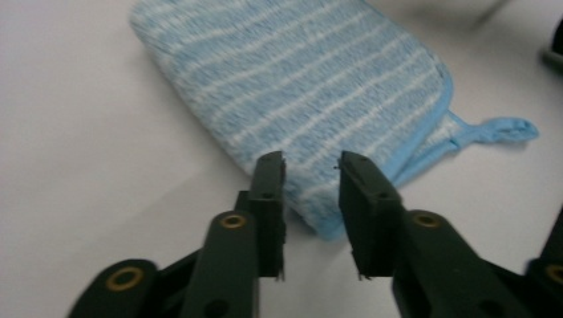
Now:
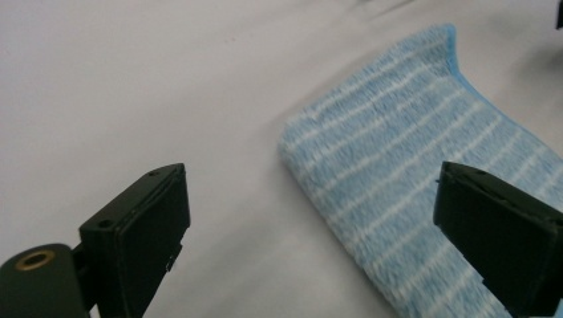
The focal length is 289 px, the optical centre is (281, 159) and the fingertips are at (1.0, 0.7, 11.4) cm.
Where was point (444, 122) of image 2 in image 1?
[309, 7]
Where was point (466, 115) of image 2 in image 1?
[334, 4]
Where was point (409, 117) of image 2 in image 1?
[272, 1]
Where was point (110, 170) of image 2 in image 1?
out of view
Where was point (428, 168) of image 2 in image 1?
[287, 45]
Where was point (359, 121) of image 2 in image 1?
[217, 0]
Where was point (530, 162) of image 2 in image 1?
[392, 44]
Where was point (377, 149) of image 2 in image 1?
[232, 23]
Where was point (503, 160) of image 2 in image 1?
[366, 42]
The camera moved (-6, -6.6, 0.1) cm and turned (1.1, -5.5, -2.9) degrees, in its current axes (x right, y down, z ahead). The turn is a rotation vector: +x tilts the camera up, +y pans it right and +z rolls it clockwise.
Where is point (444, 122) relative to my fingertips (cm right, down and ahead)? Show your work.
Same point in image 1: (309, 7)
Lens distortion: small
Corrected for the turn = (309, 7) rotated by (-1.1, 5.5, 2.9) degrees = (345, 14)
Disparity in y = 14 - 122 = -108 px
Pixels from centre = 14 - 159 = -145 px
Depth = (focal length * move down - pixels from centre * move ahead) / disparity = (289 * (-6.6) - (-145) * 0.1) / (-108) = (-1907.4 - (-14.5)) / (-108) = -1892.9 / (-108) = 17.5 cm
Right of the camera = (x - centre x) * depth / focal length = (444 - 281) * 17.5 / 289 = 9.9 cm
Down from the camera = (y - centre y) * depth / focal length = (122 - 159) * 17.5 / 289 = -2.2 cm
From the fingertips = (right, down, depth) - fingertips = (9.9, -2.2, 17.5) - (1.0, 0.7, 11.4) = (8.9, -2.9, 6.1) cm
Between the fingers? no
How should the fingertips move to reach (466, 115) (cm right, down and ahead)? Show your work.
Same point in image 1: (334, 4)
Lens distortion: small
Corrected for the turn = (334, 4) rotated by (-1.1, 5.5, 2.9) degrees = (370, 11)
Disparity in y = 11 - 115 = -104 px
Pixels from centre = 11 - 159 = -148 px
Depth = (focal length * move down - pixels from centre * move ahead) / disparity = (289 * (-6.6) - (-148) * 0.1) / (-104) = (-1907.4 - (-14.8)) / (-104) = -1892.6 / (-104) = 18.2 cm
Right of the camera = (x - centre x) * depth / focal length = (466 - 281) * 18.2 / 289 = 11.7 cm
Down from the camera = (y - centre y) * depth / focal length = (115 - 159) * 18.2 / 289 = -2.8 cm
From the fingertips = (right, down, depth) - fingertips = (11.7, -2.8, 18.2) - (1.0, 0.7, 11.4) = (10.7, -3.5, 6.8) cm
Between the fingers? no
